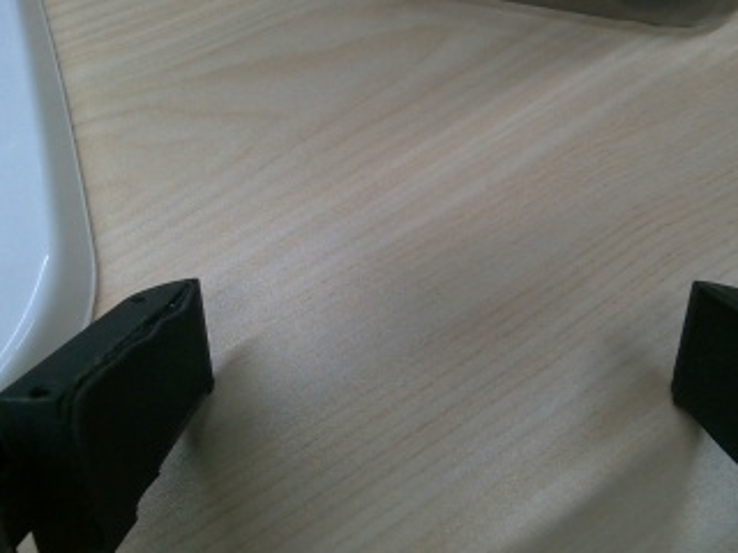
(1) How far from the camera would you say point (370,157) is?
Solution: Maybe 0.127 metres.
(2) Range to point (252,487)?
Solution: It's roughly 0.096 metres from the lens.
(3) I'm trying to tell which is farther from the camera, point (360,199) or point (204,445).
Solution: The more distant is point (360,199).
(4) depth from camera for point (695,65)
Solution: Roughly 0.134 metres from the viewpoint.
(5) What's the camera's distance to point (503,169)?
Solution: Maybe 0.123 metres.
(6) Using depth, how far is point (695,65) from point (503,169)?
Solution: About 0.067 metres.
(7) What is the distance between the camera and point (605,279)?
Solution: Roughly 0.109 metres from the viewpoint.
